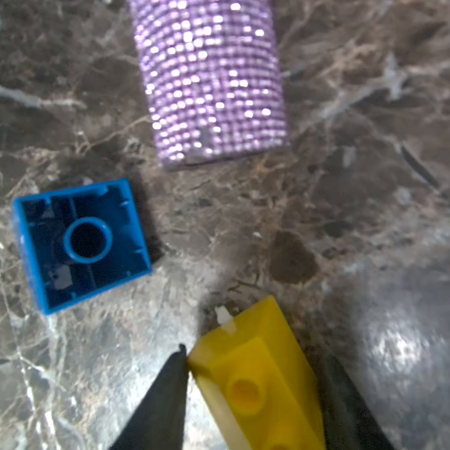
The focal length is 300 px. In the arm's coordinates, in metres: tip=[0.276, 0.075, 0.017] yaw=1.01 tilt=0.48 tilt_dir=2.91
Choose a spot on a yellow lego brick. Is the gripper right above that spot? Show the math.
Yellow lego brick: at (252, 371)
Where the gripper would land: (252, 362)
Gap right in the image ≈ 0.002 m
Gap up in the image ≈ 0.004 m
Image right, in the arm's axes = (cos(yaw), sin(yaw)) = (cos(1.01), sin(1.01)) = (0.532, 0.847)
Image up, in the arm's axes = (-sin(yaw), cos(yaw)) = (-0.847, 0.532)
Move = gap right · image right + gap up · image up = 0.002 · (0.532, 0.847) + 0.004 · (-0.847, 0.532) = (-0.002, 0.004) m
New position = tip + move = (0.276, 0.075) + (-0.002, 0.004) = (0.274, 0.079) m
Length of the move = √((-0.002)² + 0.004²) = 0.004 m
Lined up (within 0.02 m)? 0.004 < 0.02, so yes
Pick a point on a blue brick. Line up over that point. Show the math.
Blue brick: at (80, 234)
Where the gripper would land: (252, 362)
Gap right in the image ≈ -0.055 m
Gap up in the image ≈ 0.037 m
Image right, in the arm's axes = (cos(yaw), sin(yaw)) = (cos(1.01), sin(1.01)) = (0.532, 0.847)
Image up, in the arm's axes = (-sin(yaw), cos(yaw)) = (-0.847, 0.532)
Move = gap right · image right + gap up · image up = -0.055 · (0.532, 0.847) + 0.037 · (-0.847, 0.532) = (-0.061, -0.027) m
New position = tip + move = (0.276, 0.075) + (-0.061, -0.027) = (0.215, 0.048) m
Length of the move = √((-0.061)² + (-0.027)²) = 0.067 m
Lined up before the move (within 0.02 m)? 0.067 ≥ 0.02, so no
